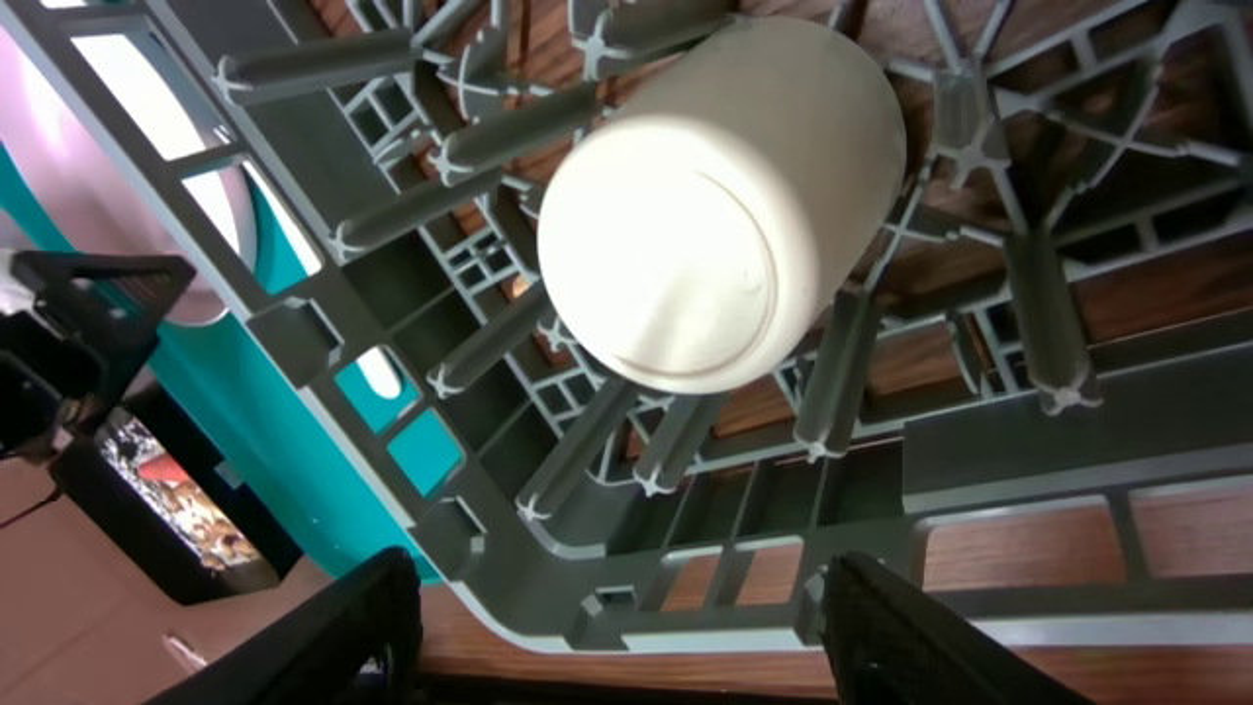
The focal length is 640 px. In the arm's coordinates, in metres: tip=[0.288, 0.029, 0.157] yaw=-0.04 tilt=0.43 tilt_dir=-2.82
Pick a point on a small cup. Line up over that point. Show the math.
Small cup: at (715, 196)
Where the gripper would land: (710, 406)
Error right in the image ≈ -0.003 m
Error up in the image ≈ 0.044 m
Image right, in the arm's axes = (cos(yaw), sin(yaw)) = (cos(-0.04), sin(-0.04)) = (0.999, -0.040)
Image up, in the arm's axes = (-sin(yaw), cos(yaw)) = (0.040, 0.999)
Move = error right * image right + error up * image up = -0.003 * (0.999, -0.040) + 0.044 * (0.040, 0.999) = (-0.001, 0.044) m
Goal = tip + move = (0.288, 0.029) + (-0.001, 0.044) = (0.287, 0.073) m
Distance to move = sqrt((-0.001)^2 + 0.044^2) = 0.044 m
Lined up already (within 0.02 m)? 0.044 >= 0.02, so no
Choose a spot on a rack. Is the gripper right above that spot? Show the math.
Rack: at (1060, 470)
Where the gripper would land: (710, 406)
Error right in the image ≈ 0.084 m
Error up in the image ≈ -0.041 m
Image right, in the arm's axes = (cos(yaw), sin(yaw)) = (cos(-0.04), sin(-0.04)) = (0.999, -0.040)
Image up, in the arm's axes = (-sin(yaw), cos(yaw)) = (0.040, 0.999)
Move = error right * image right + error up * image up = 0.084 * (0.999, -0.040) + (-0.041) * (0.040, 0.999) = (0.082, -0.044) m
Goal = tip + move = (0.288, 0.029) + (0.082, -0.044) = (0.370, -0.015) m
Distance to move = sqrt(0.082^2 + (-0.044)^2) = 0.093 m
Lined up (within 0.02 m)? 0.093 >= 0.02, so no
